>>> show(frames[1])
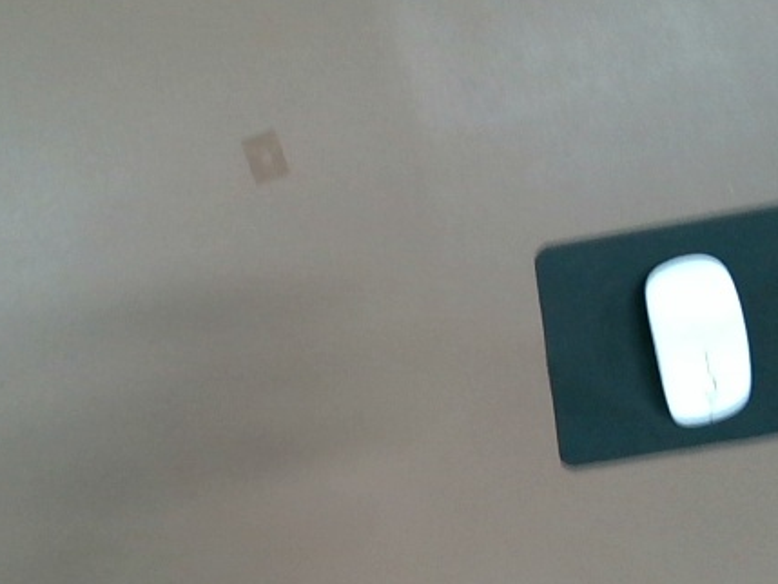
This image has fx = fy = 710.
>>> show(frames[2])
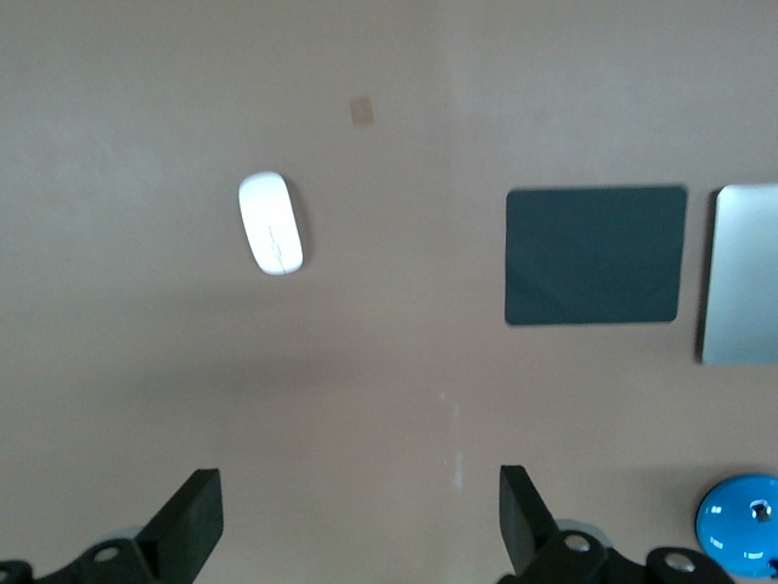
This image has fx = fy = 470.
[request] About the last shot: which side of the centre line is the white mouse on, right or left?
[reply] left
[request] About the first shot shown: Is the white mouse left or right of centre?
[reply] right
